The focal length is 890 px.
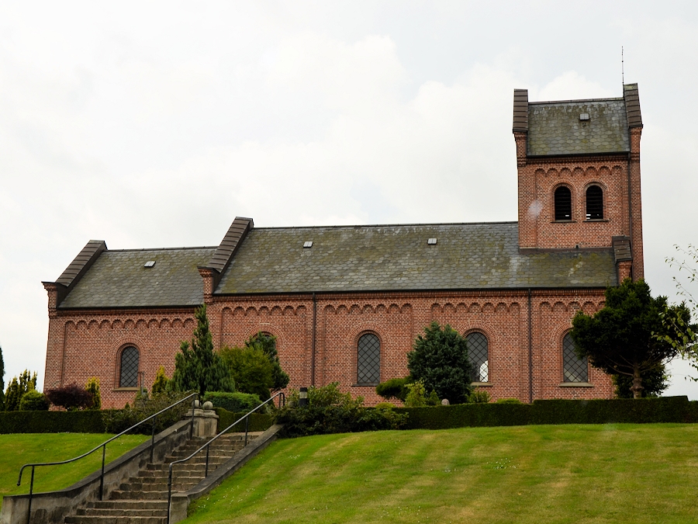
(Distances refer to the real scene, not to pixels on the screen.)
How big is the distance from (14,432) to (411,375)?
51.2 feet

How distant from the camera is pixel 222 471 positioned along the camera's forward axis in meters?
23.7

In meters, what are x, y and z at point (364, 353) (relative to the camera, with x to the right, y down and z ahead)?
(0.72, 4.33, 42.03)

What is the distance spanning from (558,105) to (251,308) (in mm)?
19286

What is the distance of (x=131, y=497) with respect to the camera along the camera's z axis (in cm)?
2364

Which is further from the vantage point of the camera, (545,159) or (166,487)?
(545,159)

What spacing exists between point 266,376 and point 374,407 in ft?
29.1

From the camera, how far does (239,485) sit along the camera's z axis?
23.0m

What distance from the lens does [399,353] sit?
41.2m

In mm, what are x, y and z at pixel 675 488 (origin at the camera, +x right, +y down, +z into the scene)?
(7126, 4937, 19375)

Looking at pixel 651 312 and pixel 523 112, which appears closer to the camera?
pixel 651 312

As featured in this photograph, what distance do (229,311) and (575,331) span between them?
56.0ft

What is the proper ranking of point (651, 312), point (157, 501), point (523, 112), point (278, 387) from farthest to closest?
point (523, 112) > point (278, 387) > point (651, 312) > point (157, 501)

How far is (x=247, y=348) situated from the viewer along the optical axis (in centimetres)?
3869

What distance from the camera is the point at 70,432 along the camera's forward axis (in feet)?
107

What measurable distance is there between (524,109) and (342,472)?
28.2 meters

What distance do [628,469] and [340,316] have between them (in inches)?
879

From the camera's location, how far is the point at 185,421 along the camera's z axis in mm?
28125

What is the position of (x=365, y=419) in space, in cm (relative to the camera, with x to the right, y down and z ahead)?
(54, 511, 2884)

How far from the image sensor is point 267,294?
42750mm

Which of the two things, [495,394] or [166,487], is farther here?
[495,394]

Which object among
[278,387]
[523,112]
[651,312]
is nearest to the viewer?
[651,312]

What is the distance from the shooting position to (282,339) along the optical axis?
4253 centimetres
